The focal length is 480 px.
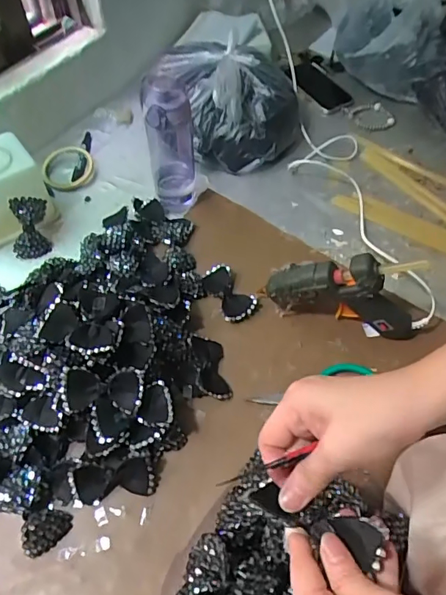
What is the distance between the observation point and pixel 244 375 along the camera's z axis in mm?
639

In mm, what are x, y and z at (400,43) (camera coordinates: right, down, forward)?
(326, -466, 876)

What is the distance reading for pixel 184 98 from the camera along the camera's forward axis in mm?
665

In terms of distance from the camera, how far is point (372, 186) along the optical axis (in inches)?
33.22

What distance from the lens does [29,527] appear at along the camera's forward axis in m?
0.522

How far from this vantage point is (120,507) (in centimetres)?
54.9

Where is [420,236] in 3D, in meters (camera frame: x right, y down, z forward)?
(0.327, -0.101, 0.792)

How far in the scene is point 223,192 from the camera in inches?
33.33

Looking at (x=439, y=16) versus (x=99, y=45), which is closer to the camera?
(x=99, y=45)

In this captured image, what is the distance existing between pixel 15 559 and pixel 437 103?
0.976 m

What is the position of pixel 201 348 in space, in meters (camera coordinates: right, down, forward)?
(-0.030, 0.070, 0.655)

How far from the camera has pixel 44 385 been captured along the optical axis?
0.565 metres

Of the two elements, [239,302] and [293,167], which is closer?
[239,302]

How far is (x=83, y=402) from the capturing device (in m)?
0.557

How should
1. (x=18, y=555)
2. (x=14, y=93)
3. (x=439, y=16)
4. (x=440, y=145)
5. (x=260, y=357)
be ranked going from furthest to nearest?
(x=439, y=16), (x=440, y=145), (x=14, y=93), (x=260, y=357), (x=18, y=555)

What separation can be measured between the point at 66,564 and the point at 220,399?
25.3 centimetres

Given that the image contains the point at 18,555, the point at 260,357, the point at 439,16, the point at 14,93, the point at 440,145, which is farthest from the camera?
the point at 439,16

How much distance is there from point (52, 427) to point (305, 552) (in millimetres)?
370

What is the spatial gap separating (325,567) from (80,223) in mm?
661

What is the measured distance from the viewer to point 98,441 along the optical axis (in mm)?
531

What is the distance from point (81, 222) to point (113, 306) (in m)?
0.285

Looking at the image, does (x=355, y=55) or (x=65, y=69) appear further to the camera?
(x=355, y=55)

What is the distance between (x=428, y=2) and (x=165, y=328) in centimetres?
87.5
